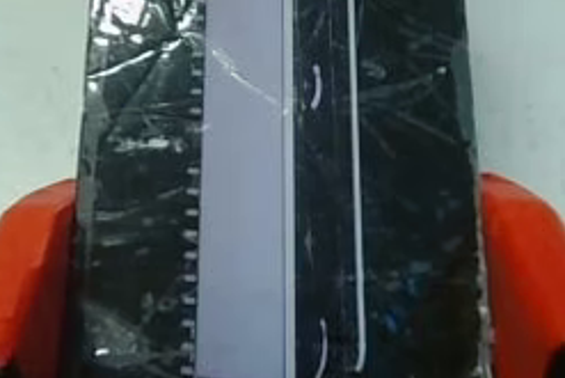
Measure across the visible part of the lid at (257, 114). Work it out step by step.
Actual size ≈ 6.2 cm
Edge pixels: (85, 112), (472, 118)
Size in pixels = √((472 − 85)² + (118 − 112)²) = 387 px
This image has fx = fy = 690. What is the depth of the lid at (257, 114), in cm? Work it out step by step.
Depth = focal length × actual size / size in pixels = 690 × 6.2 / 387 = 11.1 cm
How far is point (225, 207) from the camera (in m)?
0.11
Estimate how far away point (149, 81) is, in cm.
11.2
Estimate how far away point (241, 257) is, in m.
0.10
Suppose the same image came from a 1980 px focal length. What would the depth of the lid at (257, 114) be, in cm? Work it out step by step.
Depth = focal length × actual size / size in pixels = 1980 × 6.2 / 387 = 31.7 cm
